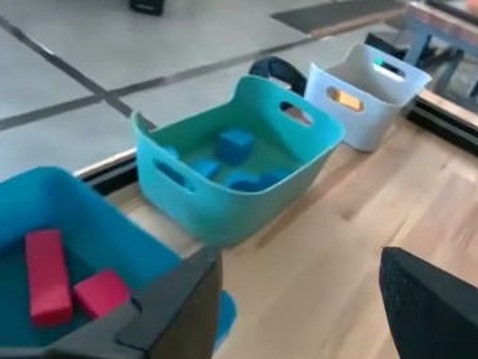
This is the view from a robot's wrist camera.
width of the blue block at pixel (234,145) (m) ... 0.040
